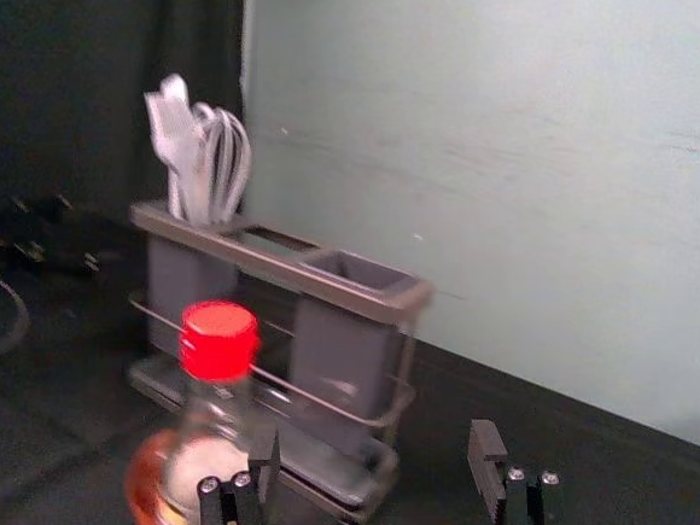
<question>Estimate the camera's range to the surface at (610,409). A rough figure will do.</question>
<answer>Looks like 78 centimeters.</answer>
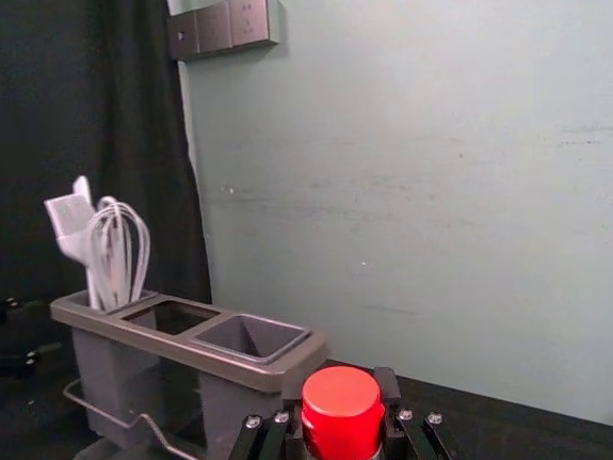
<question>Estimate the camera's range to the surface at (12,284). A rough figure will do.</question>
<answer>Looks like 80 centimeters.</answer>
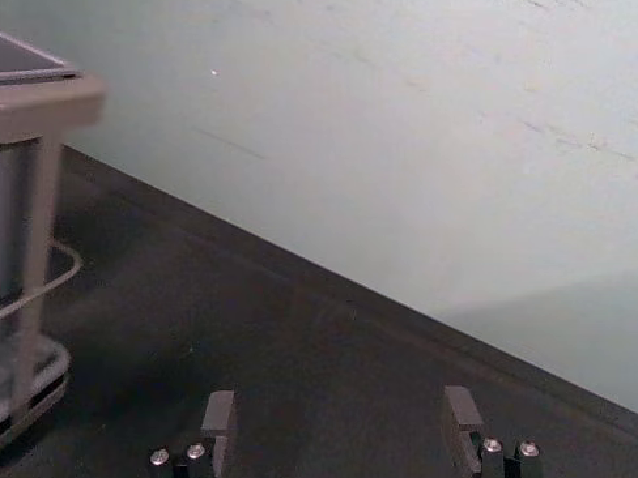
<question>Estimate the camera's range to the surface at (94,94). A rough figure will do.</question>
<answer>Looks like 17 centimeters.</answer>
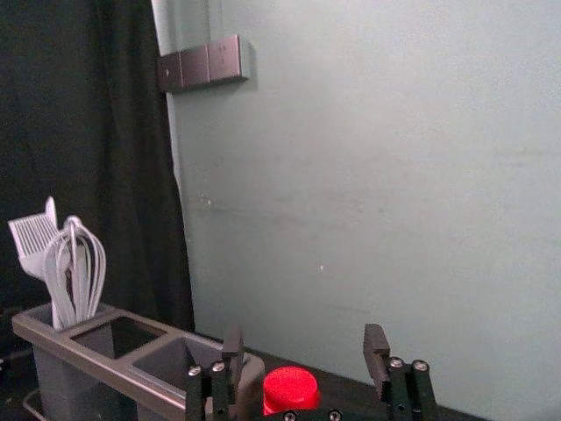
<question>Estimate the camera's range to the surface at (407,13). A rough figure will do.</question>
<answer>Looks like 61 centimeters.</answer>
